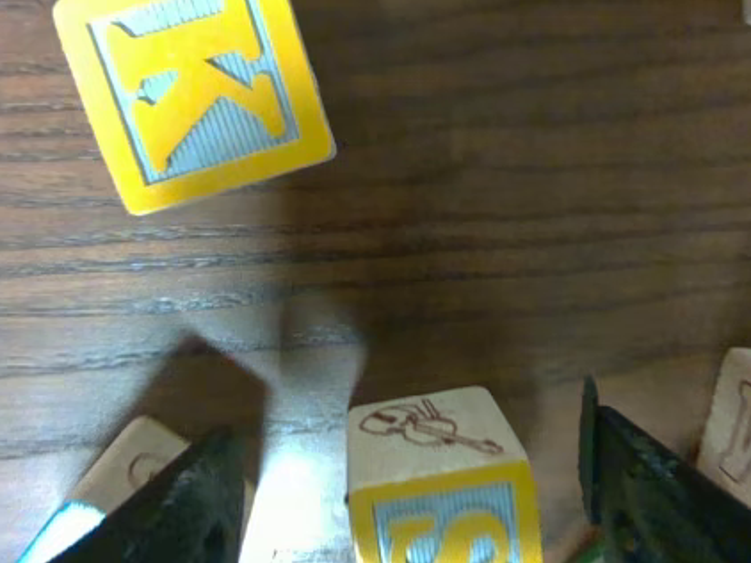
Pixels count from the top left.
Question: How far off is the yellow-bordered cube seen at [182, 45] from whoever took this picture?
[1] 1.2 cm [2] 4.2 cm [3] 2.2 cm [4] 7.8 cm
Answer: 4

Question: Is the yellow-bordered cube seen at [182, 45] to the gripper's left or to its right?
[1] left [2] right
Answer: 1

Question: Which direction along the image's vertical axis must the gripper shift to point at the yellow-bordered cube seen at [182, 45]?
[1] down [2] up
Answer: 2

